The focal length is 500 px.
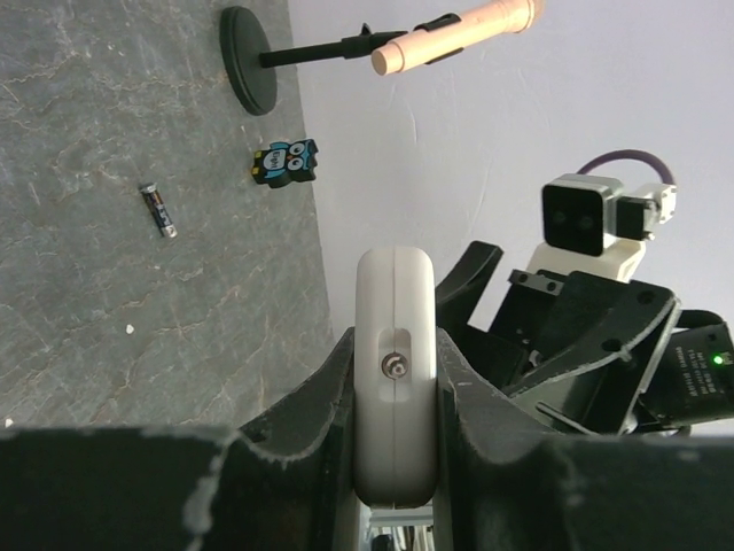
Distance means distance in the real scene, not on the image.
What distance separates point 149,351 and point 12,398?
0.348ft

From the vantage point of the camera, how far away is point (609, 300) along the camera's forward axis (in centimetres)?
24.7

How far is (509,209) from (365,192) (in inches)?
9.42

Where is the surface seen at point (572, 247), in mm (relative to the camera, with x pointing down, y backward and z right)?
(-17, -288, 124)

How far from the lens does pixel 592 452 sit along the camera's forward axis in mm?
33

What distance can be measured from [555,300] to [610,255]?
4.4 centimetres

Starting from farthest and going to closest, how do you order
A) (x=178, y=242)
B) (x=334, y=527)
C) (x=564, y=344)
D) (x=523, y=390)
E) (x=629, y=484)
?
(x=178, y=242) → (x=564, y=344) → (x=523, y=390) → (x=334, y=527) → (x=629, y=484)

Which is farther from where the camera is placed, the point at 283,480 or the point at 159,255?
the point at 159,255

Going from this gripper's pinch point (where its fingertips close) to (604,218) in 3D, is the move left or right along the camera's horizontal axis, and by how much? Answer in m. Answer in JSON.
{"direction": "right", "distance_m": 0.123}

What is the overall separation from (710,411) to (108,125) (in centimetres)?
41.6

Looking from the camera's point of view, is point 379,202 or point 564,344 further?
point 379,202

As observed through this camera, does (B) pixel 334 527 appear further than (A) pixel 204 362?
No

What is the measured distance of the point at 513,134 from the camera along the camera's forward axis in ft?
2.54

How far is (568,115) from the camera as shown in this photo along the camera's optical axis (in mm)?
754

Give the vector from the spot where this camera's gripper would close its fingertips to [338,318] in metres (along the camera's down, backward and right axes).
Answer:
(0.053, -0.690, -0.055)

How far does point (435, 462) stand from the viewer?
0.09m

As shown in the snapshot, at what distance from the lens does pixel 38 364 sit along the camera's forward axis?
0.27 meters

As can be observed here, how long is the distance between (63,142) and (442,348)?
0.929 ft

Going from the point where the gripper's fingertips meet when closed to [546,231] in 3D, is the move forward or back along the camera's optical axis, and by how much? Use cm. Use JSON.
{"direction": "forward", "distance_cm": 14.9}

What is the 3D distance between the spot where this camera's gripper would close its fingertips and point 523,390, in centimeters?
7.2

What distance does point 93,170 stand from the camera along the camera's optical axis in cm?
32.4

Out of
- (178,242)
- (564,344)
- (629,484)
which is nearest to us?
(629,484)

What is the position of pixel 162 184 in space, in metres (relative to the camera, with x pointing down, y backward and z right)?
(-0.071, -0.395, -0.158)

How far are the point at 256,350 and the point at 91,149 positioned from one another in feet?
0.85

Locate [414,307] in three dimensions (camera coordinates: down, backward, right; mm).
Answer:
(6, -99, 10)

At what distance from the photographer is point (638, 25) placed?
719mm

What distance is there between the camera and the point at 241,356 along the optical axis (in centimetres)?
49.0
